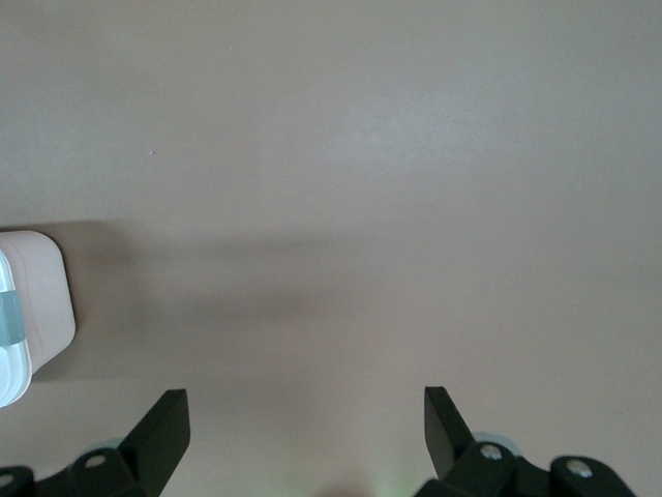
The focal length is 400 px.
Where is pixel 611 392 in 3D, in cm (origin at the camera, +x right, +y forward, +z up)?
(44.4, 63.2, -22.8)

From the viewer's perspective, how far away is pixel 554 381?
631 mm

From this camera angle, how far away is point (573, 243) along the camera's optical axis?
0.591m

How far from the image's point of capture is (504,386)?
63.6 cm

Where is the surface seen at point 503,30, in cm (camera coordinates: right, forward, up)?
(23.1, 54.0, 29.9)

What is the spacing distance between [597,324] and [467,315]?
0.202 meters

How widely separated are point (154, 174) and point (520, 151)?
534 mm

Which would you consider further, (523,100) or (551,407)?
(551,407)

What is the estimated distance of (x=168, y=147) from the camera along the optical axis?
58.2 centimetres

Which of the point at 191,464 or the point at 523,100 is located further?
the point at 191,464

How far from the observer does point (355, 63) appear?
0.554 metres

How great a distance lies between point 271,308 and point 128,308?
228 mm

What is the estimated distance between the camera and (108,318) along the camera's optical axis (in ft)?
2.081

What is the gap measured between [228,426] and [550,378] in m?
0.529

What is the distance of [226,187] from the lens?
59.1 cm

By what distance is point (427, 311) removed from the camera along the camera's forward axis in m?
0.616

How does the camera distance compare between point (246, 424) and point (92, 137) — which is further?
point (246, 424)
